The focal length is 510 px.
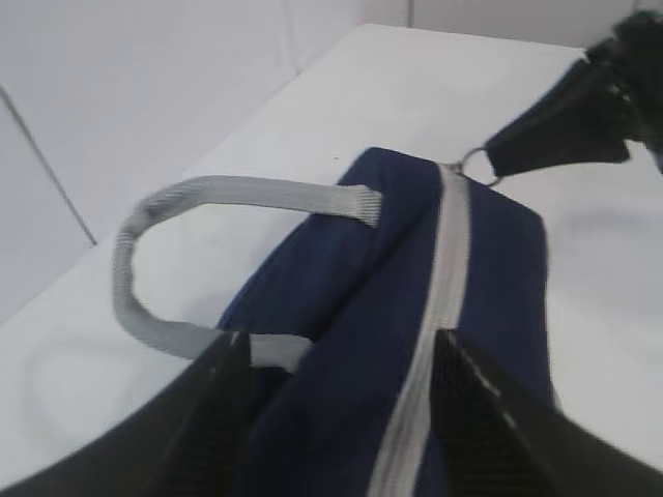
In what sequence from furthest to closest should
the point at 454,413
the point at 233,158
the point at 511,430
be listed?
the point at 233,158
the point at 454,413
the point at 511,430

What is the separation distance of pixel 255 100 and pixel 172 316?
38.6 centimetres

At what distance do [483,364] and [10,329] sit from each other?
0.523m

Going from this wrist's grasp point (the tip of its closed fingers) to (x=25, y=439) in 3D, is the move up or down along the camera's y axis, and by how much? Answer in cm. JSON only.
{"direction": "down", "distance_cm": 12.9}

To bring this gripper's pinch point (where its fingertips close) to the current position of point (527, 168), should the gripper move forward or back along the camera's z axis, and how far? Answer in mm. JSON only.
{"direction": "forward", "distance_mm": 190}

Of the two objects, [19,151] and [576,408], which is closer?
[576,408]

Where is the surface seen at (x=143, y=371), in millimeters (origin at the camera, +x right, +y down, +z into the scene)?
(-161, 119, 437)

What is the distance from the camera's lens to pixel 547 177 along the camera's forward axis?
0.554 m

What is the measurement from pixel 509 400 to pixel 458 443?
0.79 inches

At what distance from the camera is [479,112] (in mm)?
659

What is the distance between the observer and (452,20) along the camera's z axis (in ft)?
2.982

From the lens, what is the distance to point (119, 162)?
57.8 cm

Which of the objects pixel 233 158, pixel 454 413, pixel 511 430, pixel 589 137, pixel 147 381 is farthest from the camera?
pixel 233 158

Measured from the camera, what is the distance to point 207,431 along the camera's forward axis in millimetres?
86

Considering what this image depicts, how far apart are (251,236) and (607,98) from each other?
0.367 metres

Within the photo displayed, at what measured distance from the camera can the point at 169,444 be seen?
0.072 m

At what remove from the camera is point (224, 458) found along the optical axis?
9.7 cm

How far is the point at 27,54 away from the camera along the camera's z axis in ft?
1.492

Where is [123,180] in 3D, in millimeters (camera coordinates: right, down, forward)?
(-241, -59, 592)

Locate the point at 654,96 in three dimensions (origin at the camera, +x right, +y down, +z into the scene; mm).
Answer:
(167, -70, 267)

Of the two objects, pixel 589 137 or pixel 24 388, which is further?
pixel 24 388

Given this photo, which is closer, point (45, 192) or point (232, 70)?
point (45, 192)

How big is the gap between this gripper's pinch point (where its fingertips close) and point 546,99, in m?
0.242

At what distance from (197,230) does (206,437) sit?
0.498 meters

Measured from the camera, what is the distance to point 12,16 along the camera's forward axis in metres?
0.433

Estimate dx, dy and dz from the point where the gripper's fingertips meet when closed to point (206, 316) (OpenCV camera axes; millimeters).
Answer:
(-120, 43, 356)

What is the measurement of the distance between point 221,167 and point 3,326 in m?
0.290
